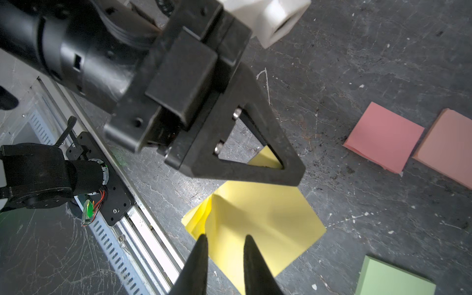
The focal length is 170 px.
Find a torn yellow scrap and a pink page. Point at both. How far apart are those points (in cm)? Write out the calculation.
Torn yellow scrap: pixel (269, 212), depth: about 12.0 cm
Pink page: pixel (384, 136), depth: about 24.9 cm
Difference in the image plane: about 21.5 cm
Depth difference = 24.9 - 12.0 = 12.9 cm
Total distance = sqrt(difference in the image plane^2 + depth difference^2) = sqrt(21.5^2 + 12.9^2) = 25.1 cm
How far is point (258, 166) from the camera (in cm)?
10.7
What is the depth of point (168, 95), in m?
0.06
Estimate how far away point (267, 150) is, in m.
0.12
